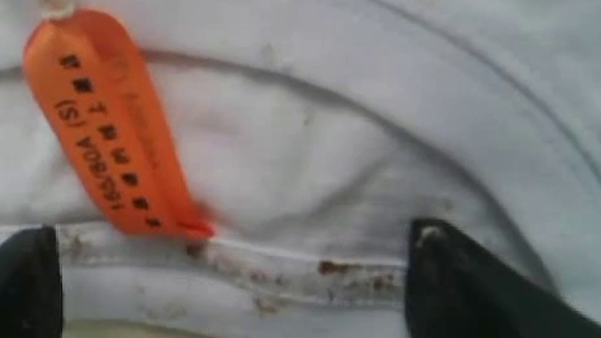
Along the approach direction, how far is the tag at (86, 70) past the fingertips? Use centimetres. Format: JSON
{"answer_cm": 0.5}

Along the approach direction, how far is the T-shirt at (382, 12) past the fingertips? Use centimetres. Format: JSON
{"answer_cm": 0.7}

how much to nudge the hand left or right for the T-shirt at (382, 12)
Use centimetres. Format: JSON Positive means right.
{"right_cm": 2.5}

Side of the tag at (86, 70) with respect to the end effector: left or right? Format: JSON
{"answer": "left"}

